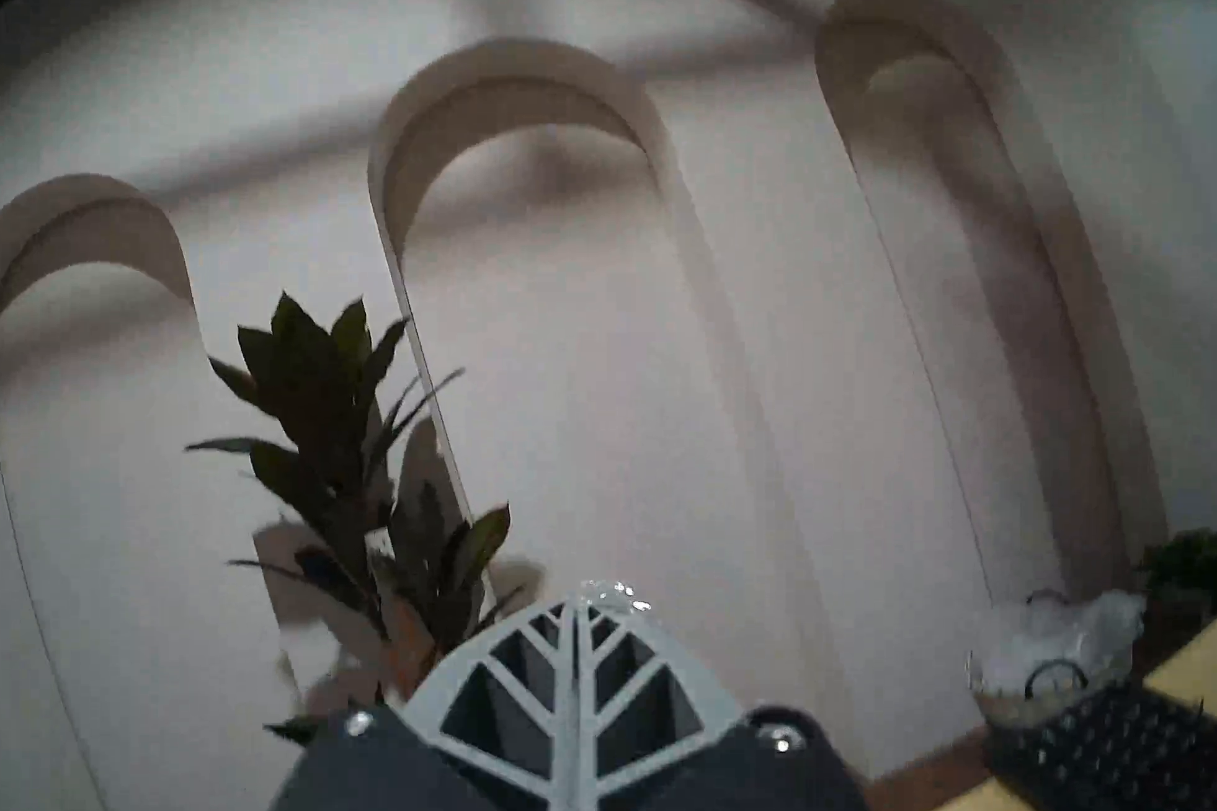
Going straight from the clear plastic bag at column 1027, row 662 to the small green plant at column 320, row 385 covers 157.6 cm.
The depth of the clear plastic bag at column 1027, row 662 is 117.1 cm.
